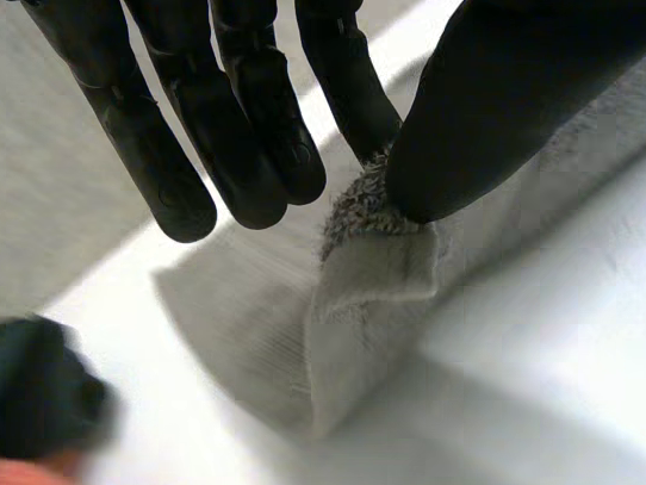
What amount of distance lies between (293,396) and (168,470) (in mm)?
71

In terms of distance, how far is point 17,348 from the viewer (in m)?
0.215

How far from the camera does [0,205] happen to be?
53.2 cm

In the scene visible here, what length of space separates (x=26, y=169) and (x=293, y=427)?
1.660ft

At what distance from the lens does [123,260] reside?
0.546 m

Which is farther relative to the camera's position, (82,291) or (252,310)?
(82,291)

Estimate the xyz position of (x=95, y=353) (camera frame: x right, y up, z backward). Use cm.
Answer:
(-18.3, -8.9, -37.2)

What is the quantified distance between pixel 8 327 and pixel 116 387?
0.338 feet

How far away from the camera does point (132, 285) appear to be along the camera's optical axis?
1.491ft

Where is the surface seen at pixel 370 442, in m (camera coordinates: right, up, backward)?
(0.018, -0.077, -0.181)

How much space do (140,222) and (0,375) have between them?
1.448 ft

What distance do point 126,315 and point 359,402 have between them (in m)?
0.273

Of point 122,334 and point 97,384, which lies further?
point 122,334

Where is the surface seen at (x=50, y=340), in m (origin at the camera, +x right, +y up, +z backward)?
(-0.137, -0.049, -0.232)

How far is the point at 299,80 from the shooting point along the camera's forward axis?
73.0 centimetres

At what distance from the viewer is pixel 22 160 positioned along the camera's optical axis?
21.16 inches

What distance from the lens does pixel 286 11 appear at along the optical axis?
0.701m

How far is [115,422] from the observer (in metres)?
0.278

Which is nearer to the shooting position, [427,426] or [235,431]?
[427,426]

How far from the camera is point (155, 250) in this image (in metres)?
0.502

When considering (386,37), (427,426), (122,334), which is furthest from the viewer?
(386,37)

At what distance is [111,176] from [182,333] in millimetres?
357

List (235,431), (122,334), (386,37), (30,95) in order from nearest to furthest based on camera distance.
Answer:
(235,431) < (122,334) < (30,95) < (386,37)
